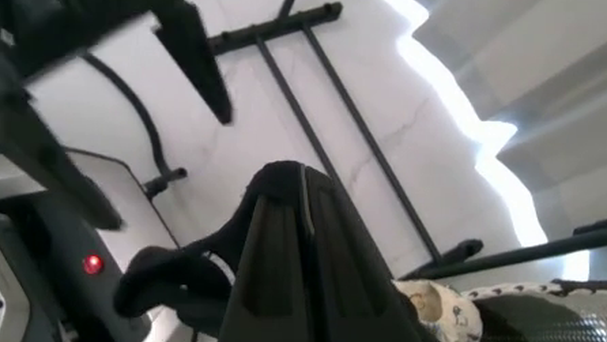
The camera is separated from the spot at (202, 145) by 986 millimeters.
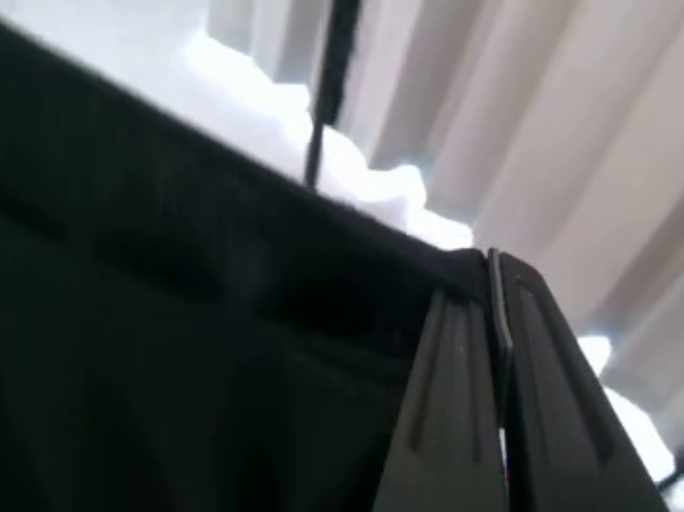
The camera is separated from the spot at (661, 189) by 1025 millimeters.
